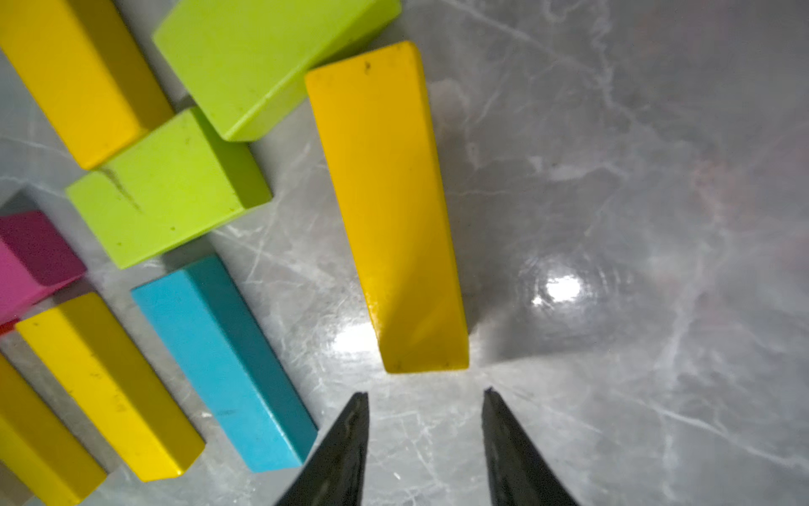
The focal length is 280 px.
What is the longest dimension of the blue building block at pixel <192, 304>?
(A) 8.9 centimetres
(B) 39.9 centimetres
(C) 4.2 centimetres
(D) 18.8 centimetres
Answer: A
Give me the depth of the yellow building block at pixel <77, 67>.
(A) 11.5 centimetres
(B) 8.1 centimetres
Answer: B
